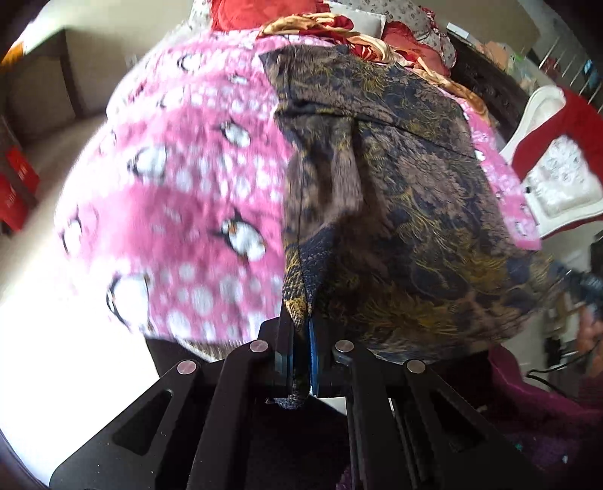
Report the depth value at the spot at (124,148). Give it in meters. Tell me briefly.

The range from the camera to the spot at (124,148) is 0.21 m.

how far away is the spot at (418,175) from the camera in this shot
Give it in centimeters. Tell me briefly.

The depth of the spot at (418,175) is 29 cm.

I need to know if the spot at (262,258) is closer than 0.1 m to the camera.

No

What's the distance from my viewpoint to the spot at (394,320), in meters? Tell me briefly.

The depth of the spot at (394,320) is 0.20 m.

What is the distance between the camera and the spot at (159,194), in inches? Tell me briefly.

The z-distance from the camera to the spot at (159,194) is 7 in.

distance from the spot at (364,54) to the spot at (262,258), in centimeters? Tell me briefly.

Measured point to point, the spot at (364,54) and the spot at (262,258) are 54 cm apart.

